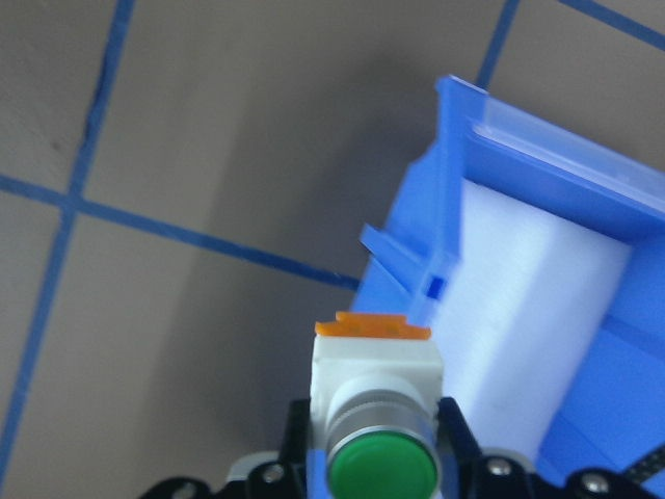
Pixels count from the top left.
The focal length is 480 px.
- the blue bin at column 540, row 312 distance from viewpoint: 37.7 cm.
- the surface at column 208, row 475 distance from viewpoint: 35.8 cm.
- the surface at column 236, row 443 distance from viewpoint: 35.4 cm.
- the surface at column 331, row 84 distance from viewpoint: 31.0 cm.
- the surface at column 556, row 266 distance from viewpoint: 37.0 cm.
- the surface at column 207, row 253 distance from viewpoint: 32.5 cm.
